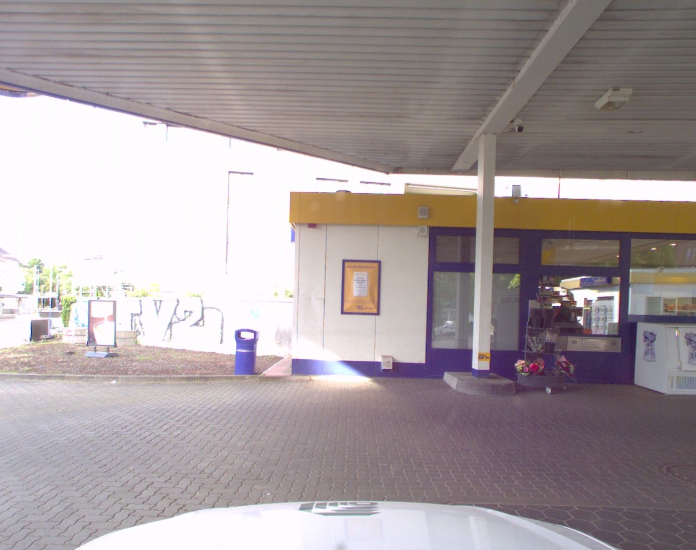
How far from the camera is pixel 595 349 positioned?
9.31 meters

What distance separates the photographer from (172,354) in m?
14.5

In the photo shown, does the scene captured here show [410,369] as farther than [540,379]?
Yes

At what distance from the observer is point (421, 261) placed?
31.0 feet

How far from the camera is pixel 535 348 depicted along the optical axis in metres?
8.28

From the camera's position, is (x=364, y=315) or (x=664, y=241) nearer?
(x=364, y=315)

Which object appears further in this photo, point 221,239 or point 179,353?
point 221,239

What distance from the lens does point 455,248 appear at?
9.61m

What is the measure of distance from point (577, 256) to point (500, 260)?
465 centimetres

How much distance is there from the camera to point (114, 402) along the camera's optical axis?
749cm

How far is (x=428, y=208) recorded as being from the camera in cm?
940

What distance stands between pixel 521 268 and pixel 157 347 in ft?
44.0

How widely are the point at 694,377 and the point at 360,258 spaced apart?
6.17 m

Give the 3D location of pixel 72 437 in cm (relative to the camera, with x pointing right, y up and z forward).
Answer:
(-331, -192, 551)

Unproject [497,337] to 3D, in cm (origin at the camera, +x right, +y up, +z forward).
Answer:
(289, -121, 939)

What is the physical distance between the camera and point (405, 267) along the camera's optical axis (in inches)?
372

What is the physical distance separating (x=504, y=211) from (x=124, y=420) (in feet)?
24.5

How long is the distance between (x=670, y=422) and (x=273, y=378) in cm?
637

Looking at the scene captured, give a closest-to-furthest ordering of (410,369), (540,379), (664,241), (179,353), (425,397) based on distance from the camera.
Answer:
1. (425,397)
2. (540,379)
3. (410,369)
4. (664,241)
5. (179,353)

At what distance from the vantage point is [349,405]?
23.0 ft

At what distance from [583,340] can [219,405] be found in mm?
6862

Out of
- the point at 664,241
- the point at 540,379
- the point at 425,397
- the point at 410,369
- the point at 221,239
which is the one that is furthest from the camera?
the point at 221,239

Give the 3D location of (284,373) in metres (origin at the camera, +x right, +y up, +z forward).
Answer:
(-1.26, -1.92, 9.29)
